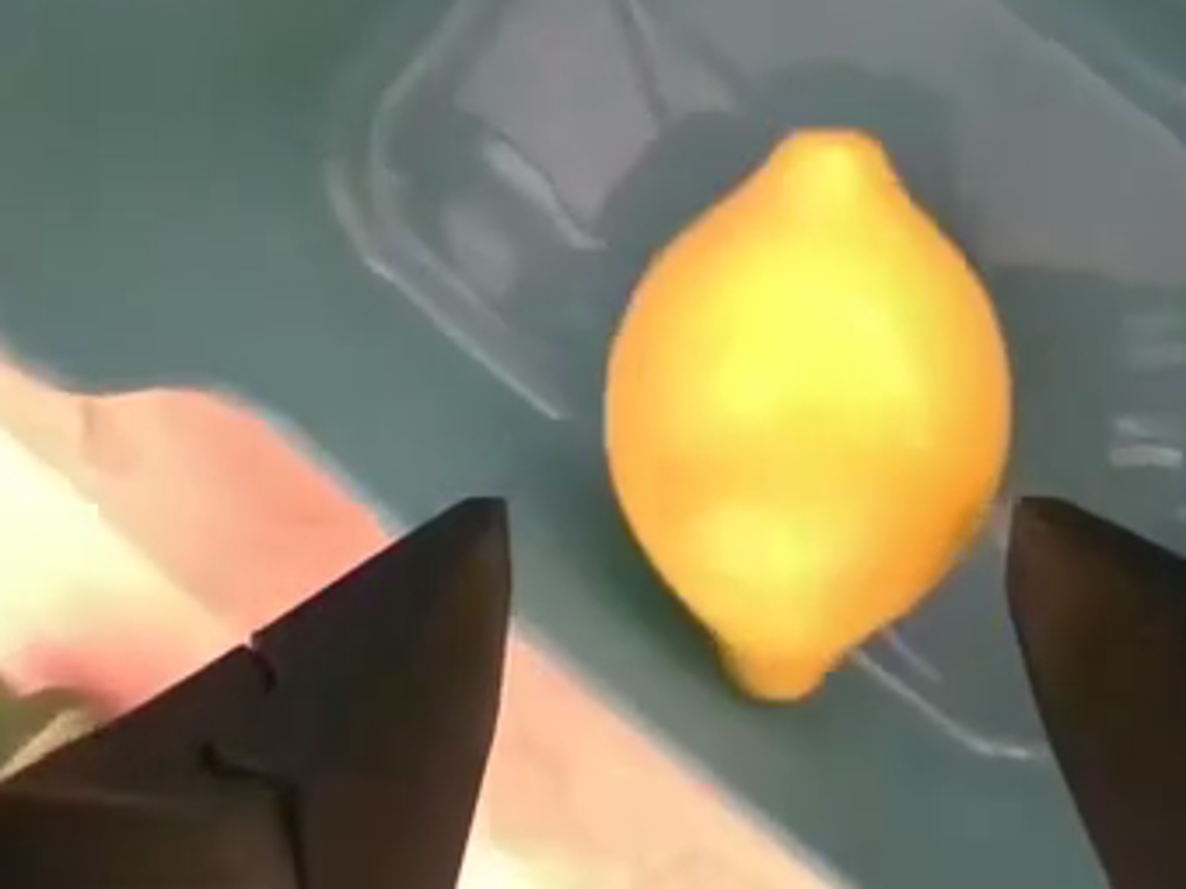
Not the length, the width: how wide is the yellow lemon at pixel <809, 414>?

4.7 cm

If I'm looking through this camera, how far away is the yellow lemon at pixel <809, 414>?

11.7 cm

